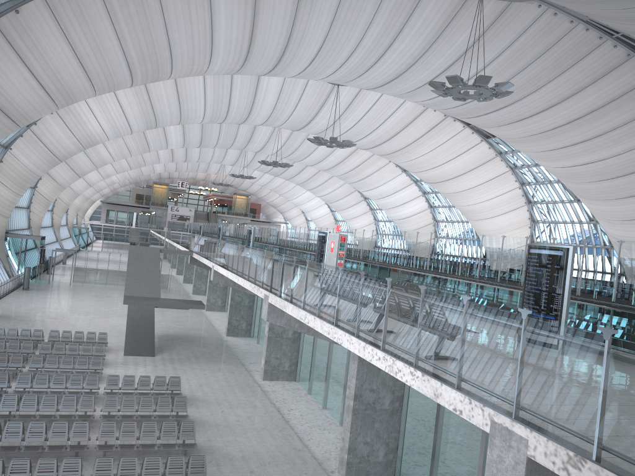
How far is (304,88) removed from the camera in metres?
45.1

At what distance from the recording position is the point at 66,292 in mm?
44752

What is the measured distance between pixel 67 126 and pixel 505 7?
3199 cm

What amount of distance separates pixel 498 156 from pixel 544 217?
8.30 metres

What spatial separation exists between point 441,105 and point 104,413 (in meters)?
29.3

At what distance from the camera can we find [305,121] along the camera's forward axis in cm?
5006

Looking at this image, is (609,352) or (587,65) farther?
(587,65)

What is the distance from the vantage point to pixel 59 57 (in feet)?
82.5

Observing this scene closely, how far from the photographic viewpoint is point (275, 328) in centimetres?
2492

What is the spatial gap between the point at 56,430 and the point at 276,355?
11368mm

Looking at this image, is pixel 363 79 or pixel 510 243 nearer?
pixel 510 243

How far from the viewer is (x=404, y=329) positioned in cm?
741

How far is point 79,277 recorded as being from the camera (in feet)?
162

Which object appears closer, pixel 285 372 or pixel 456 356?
pixel 456 356

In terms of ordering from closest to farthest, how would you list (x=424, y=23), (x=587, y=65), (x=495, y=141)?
(x=424, y=23)
(x=587, y=65)
(x=495, y=141)

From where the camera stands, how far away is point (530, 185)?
52015mm

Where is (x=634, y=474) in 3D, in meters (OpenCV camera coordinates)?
(2.29, 1.71, 3.98)

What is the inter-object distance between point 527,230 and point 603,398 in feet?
182

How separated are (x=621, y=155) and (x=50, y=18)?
34.5 metres

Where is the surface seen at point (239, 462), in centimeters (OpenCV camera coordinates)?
(-222, 633, 1554)

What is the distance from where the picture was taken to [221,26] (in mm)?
27067

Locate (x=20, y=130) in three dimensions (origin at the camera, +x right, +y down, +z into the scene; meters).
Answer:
(-21.53, -7.81, 39.90)

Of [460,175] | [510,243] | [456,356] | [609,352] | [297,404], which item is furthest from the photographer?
[460,175]
